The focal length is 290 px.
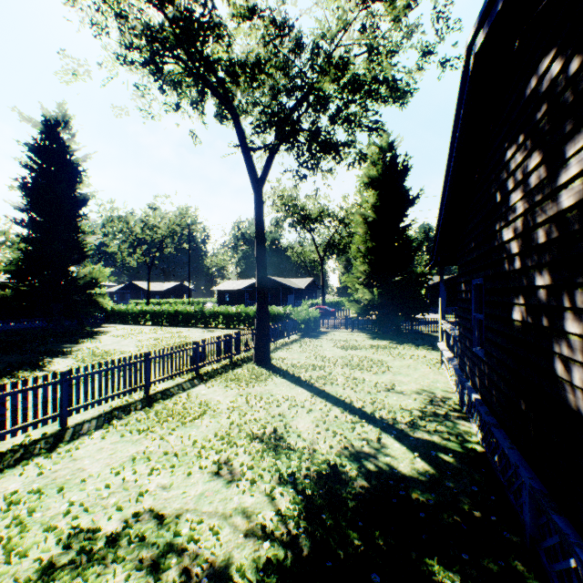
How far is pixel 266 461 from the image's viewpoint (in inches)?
223

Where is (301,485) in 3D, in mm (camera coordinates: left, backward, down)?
(-163, -4957, 3292)

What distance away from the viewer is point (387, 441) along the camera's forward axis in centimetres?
642

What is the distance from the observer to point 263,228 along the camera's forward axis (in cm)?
1388

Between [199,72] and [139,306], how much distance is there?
2731 centimetres

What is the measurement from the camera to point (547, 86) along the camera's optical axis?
3092mm

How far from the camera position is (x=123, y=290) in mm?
72562

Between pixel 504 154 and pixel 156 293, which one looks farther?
pixel 156 293

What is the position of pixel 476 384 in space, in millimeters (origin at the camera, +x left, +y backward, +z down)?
(-4012, -6309, 2021)

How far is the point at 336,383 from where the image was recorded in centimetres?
1052

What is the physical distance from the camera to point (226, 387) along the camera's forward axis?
10.2 metres

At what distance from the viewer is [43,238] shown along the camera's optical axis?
24.7 m

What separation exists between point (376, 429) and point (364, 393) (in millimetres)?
2742

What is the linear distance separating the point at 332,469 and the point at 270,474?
1.13 meters

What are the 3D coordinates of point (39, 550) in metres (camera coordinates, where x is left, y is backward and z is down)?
(3.20, -3.71, 3.30)

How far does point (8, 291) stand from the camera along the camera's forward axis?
24.2m

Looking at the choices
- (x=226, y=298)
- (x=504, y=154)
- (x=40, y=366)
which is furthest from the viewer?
(x=226, y=298)

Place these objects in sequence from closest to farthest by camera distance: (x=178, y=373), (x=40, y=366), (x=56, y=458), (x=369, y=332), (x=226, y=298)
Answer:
(x=56, y=458) → (x=178, y=373) → (x=40, y=366) → (x=369, y=332) → (x=226, y=298)

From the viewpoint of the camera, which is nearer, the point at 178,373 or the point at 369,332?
the point at 178,373

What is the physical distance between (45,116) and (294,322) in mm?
27606

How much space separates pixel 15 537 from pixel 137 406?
465 centimetres

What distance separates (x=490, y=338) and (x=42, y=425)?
9.87 meters

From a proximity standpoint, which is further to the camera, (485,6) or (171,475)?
(171,475)
